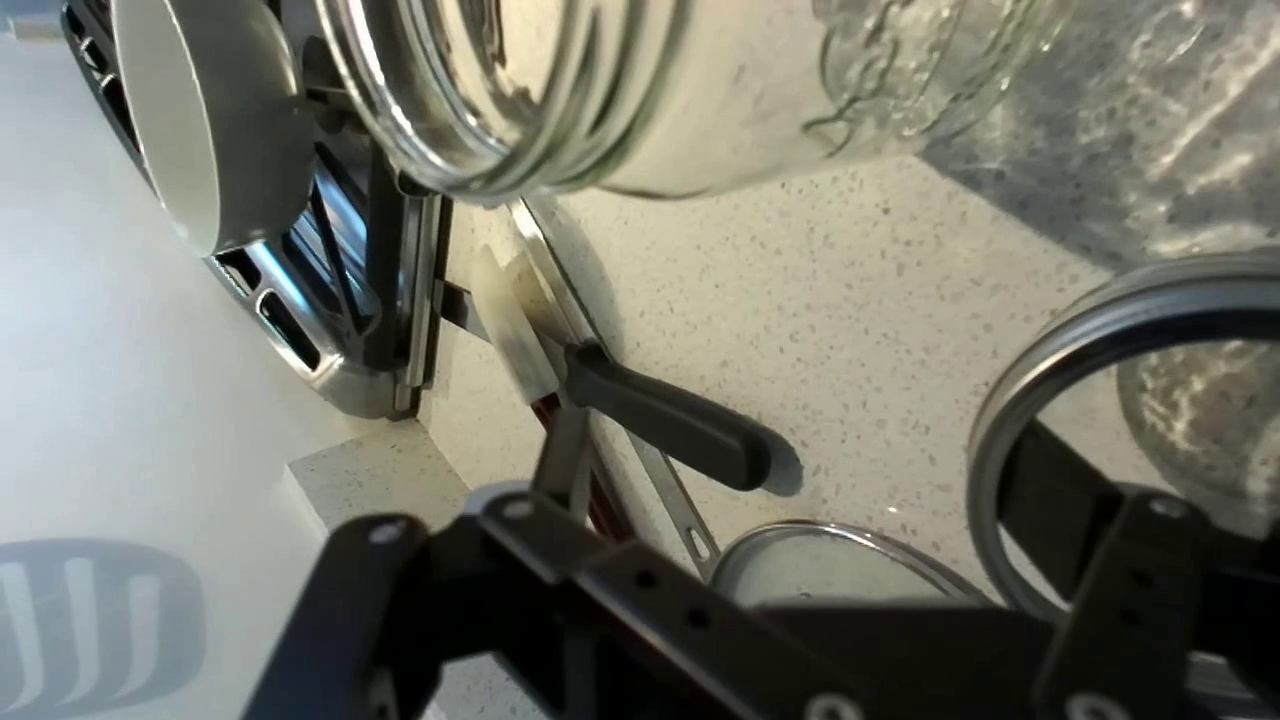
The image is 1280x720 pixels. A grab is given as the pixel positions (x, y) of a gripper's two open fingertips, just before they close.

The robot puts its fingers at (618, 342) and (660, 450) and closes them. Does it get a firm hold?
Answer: Yes

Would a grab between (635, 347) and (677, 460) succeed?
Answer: Yes

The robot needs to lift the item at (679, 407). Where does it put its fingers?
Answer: [[588, 406], [600, 333]]

